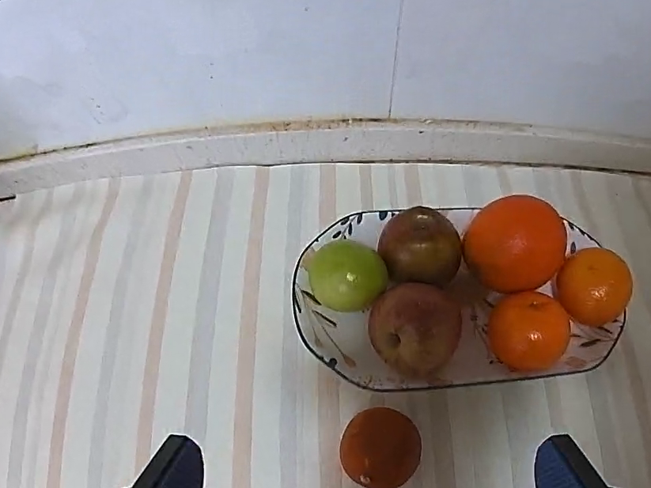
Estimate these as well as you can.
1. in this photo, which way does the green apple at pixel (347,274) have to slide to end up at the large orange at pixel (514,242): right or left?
right
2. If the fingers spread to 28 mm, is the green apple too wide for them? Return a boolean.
true
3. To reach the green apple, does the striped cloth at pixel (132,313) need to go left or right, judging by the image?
right
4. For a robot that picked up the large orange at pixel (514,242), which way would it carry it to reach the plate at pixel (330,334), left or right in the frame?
left
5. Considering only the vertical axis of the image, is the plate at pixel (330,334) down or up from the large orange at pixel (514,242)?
down
